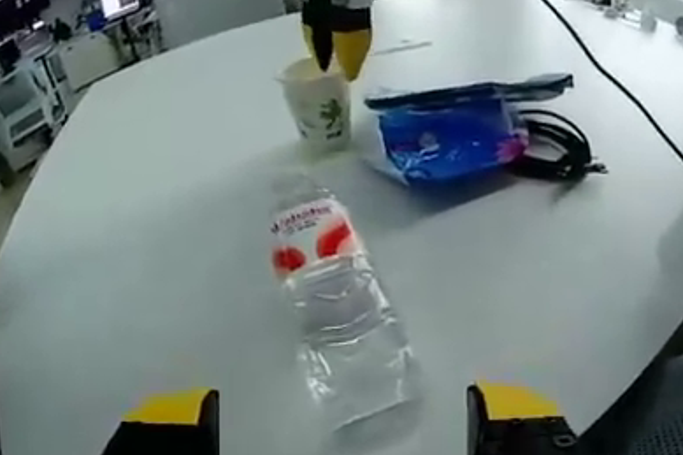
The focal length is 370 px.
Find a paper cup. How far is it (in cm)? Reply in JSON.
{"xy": [318, 95], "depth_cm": 31.2}
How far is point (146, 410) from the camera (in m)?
0.083
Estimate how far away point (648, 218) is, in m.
0.240
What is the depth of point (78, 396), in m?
0.188
